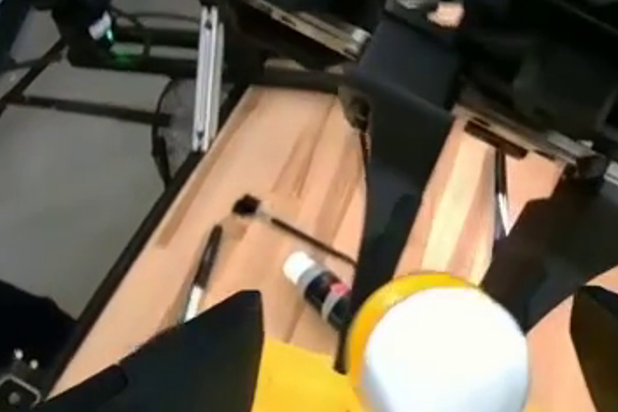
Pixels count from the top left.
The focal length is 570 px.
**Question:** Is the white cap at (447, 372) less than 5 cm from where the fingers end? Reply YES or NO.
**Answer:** YES

